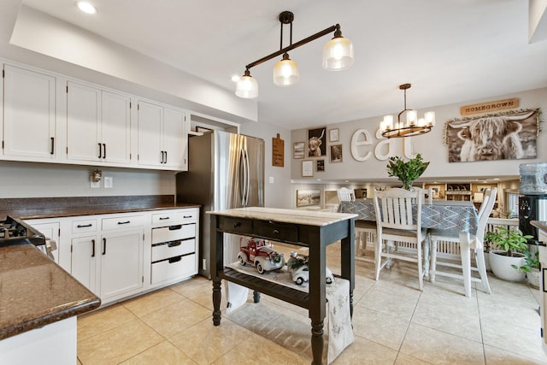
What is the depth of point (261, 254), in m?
1.938
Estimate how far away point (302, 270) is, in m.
1.723
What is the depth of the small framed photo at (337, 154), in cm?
482.4
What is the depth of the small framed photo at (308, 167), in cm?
520.3
